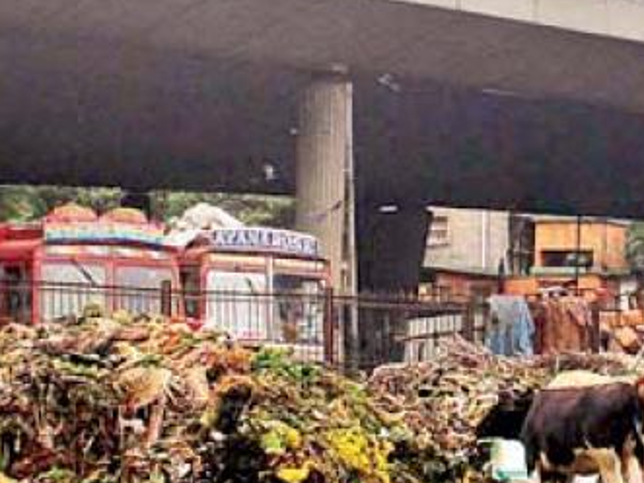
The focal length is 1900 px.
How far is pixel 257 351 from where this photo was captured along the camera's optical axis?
16713 millimetres

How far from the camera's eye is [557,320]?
38712 mm

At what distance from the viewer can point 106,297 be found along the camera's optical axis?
24464 mm

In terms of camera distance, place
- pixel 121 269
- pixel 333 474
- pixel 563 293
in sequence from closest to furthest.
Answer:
pixel 333 474, pixel 121 269, pixel 563 293

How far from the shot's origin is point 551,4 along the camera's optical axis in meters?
39.5

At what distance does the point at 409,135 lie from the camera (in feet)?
165

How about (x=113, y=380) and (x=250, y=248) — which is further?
(x=250, y=248)

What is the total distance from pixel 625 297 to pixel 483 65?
11274 mm

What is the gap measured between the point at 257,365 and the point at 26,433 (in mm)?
2178

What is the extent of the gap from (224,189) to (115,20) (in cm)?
2478

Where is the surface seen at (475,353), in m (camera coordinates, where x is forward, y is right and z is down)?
(24.78, 2.01, 1.46)

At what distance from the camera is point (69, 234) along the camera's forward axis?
987 inches

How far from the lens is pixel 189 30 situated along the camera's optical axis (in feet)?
118

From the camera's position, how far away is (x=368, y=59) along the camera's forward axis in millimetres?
39789

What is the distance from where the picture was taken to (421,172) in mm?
56180

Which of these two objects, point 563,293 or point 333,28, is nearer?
point 333,28

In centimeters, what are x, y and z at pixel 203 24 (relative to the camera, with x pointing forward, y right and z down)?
(3592, -225, -411)

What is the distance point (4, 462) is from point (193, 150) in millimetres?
35800

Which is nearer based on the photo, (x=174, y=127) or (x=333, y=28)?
(x=333, y=28)

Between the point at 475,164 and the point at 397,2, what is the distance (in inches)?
729

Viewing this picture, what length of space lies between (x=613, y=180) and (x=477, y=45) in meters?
20.2

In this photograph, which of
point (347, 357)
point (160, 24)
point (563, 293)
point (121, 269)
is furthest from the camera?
point (563, 293)

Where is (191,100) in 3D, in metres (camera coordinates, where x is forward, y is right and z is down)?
(43.38, -2.98, -3.22)
